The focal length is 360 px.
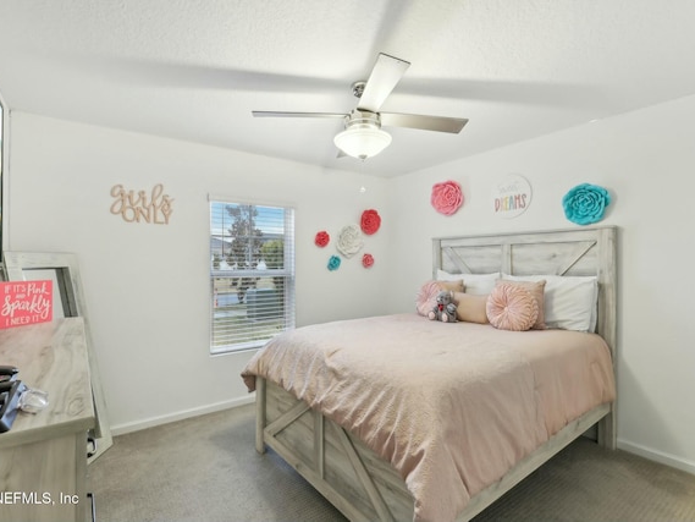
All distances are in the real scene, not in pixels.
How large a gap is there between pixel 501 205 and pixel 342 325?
1.86 m

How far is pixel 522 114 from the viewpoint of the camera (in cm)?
256

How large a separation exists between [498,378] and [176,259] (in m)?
2.56

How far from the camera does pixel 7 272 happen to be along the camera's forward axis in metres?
2.04

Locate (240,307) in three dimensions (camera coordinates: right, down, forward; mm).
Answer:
(-1022, 438, 3347)

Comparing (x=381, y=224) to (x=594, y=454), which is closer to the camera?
(x=594, y=454)

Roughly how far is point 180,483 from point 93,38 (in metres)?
2.42

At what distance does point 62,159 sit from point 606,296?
4028mm

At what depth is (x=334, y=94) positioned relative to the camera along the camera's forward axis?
2162 mm

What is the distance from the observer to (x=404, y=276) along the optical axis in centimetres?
417

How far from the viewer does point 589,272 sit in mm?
2743

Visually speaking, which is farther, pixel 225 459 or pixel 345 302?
pixel 345 302

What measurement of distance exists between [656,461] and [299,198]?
3.43 metres

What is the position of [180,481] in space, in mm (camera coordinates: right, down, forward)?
(-1014, 1327, 2122)

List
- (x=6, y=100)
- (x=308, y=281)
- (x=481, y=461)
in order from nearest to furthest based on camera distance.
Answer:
(x=481, y=461) → (x=6, y=100) → (x=308, y=281)

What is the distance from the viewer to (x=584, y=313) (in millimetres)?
2586

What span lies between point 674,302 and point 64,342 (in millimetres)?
3341

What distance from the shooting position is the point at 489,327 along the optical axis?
104 inches

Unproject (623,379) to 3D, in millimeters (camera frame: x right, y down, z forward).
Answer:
(1946, 836, 2600)

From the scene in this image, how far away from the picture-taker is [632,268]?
2566 millimetres

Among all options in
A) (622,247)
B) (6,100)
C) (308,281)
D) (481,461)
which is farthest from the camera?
(308,281)

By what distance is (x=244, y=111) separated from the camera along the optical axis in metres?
2.44

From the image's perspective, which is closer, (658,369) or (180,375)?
(658,369)
